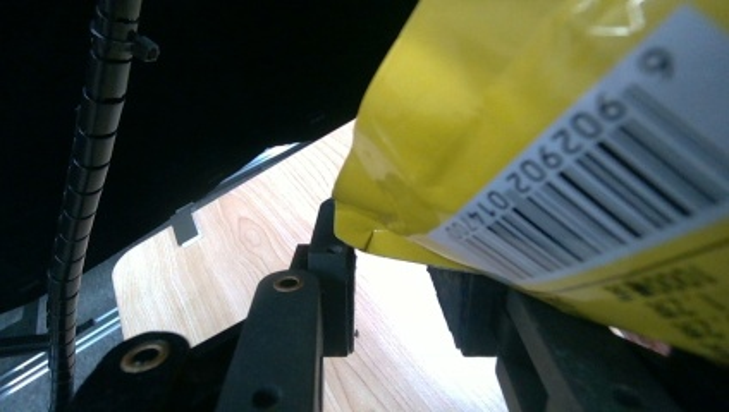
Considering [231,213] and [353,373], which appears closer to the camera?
[353,373]

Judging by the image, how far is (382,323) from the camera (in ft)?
0.840

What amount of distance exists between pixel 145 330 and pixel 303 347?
0.297 m

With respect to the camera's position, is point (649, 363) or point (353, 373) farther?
point (353, 373)

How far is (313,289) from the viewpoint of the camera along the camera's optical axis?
71 mm

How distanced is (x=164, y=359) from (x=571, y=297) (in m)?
0.066

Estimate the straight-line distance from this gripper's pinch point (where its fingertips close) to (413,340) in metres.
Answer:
0.156

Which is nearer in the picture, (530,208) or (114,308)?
(530,208)

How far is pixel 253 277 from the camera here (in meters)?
0.307

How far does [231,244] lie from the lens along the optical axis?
1.108 ft

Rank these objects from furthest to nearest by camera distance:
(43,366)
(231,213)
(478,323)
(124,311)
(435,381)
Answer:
(43,366), (231,213), (124,311), (435,381), (478,323)

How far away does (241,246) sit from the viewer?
333 mm

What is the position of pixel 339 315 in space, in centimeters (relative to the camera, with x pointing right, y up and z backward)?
(-0.5, -2.4, -8.1)

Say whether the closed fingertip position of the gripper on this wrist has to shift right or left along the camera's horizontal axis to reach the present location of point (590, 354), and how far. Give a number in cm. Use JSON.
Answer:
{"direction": "right", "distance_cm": 2.6}

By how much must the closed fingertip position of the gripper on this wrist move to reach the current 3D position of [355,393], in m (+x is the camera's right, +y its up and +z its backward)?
(-0.014, -0.109, -0.116)

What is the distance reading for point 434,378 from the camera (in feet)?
0.739

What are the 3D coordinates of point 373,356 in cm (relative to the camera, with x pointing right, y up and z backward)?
(0.7, -9.8, -24.2)

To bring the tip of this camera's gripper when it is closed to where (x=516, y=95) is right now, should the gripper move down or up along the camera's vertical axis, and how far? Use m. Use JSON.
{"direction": "up", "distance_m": 0.020}

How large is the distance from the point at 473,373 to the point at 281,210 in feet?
0.713

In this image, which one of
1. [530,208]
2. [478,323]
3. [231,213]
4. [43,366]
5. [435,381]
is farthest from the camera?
[43,366]

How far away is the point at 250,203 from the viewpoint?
0.369 metres

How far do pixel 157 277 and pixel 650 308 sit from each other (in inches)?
14.12

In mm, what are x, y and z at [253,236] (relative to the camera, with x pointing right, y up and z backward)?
(-100, -28, -339)

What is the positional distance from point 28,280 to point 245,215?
112.4cm

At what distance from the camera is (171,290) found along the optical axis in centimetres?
31.5

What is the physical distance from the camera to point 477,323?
8.1 centimetres

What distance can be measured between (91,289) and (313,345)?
4.845 feet
